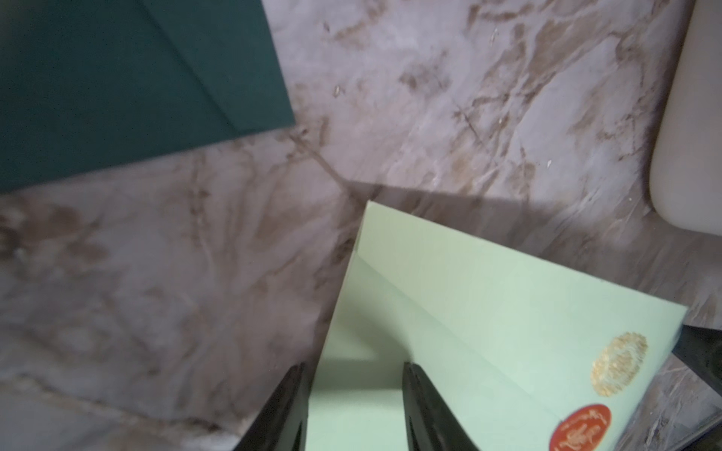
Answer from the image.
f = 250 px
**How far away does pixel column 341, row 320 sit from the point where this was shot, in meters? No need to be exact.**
0.10 m

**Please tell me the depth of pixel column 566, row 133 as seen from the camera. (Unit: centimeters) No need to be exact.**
12 cm

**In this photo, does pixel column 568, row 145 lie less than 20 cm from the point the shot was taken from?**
yes

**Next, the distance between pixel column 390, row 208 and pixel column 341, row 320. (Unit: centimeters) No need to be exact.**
4 cm

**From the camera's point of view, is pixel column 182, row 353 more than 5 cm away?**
yes

